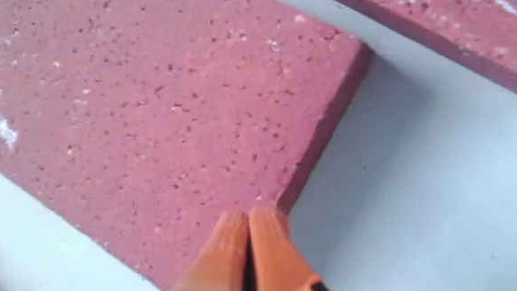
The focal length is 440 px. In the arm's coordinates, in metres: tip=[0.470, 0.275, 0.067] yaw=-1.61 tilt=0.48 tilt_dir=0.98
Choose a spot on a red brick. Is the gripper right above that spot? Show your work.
Red brick: pixel (157, 97)
Spot straight below the gripper: (323, 178)
Offset right in the image: about -0.051 m
Offset up in the image: about 0.036 m
Image right, in the arm's axes = (cos(yaw), sin(yaw)) = (cos(-1.61), sin(-1.61)) = (-0.039, -0.999)
Image up, in the arm's axes = (-sin(yaw), cos(yaw)) = (0.999, -0.039)
Move = offset right * image right + offset up * image up = -0.051 * (-0.039, -0.999) + 0.036 * (0.999, -0.039) = (0.038, 0.050) m
Goal = tip + move = (0.470, 0.275) + (0.038, 0.050) = (0.508, 0.325) m
Length of the move = sqrt(0.038^2 + 0.050^2) = 0.063 m
Lined up (within 0.02 m)? 0.063 >= 0.02, so no
